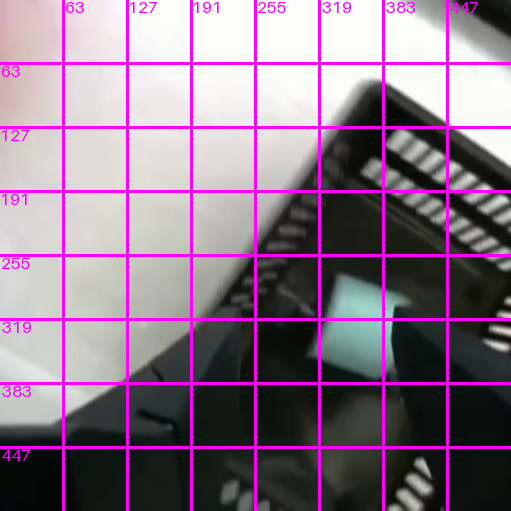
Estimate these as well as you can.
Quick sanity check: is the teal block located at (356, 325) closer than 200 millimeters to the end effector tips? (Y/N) Y
